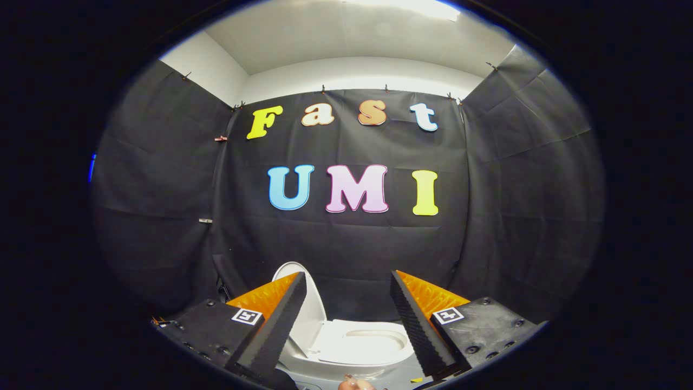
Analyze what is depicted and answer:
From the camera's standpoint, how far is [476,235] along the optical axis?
875 millimetres

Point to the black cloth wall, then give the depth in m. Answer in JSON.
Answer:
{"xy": [347, 243], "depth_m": 0.970}

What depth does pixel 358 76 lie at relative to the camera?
1.295 metres

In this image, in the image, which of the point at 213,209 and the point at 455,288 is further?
the point at 213,209

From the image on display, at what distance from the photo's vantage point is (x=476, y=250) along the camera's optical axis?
2.792 feet

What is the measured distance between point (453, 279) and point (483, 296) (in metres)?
0.277

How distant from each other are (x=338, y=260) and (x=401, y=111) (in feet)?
4.098

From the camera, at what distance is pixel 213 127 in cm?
105.0

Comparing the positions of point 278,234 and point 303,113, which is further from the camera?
point 303,113

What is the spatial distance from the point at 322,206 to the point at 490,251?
1.048 metres

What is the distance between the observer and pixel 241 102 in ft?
4.378

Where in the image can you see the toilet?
(332,357)

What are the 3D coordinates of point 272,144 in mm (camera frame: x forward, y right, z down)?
(1128, -574, -479)

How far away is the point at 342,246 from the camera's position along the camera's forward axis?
97.2 cm

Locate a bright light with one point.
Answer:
(412, 7)

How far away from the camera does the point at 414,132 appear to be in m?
1.072

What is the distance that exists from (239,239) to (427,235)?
121.5 centimetres

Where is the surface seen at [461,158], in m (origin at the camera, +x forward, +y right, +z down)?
(1.007, 0.736, -0.340)

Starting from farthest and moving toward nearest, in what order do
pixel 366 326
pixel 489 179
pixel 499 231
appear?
pixel 489 179, pixel 499 231, pixel 366 326

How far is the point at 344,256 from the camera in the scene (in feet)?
3.166
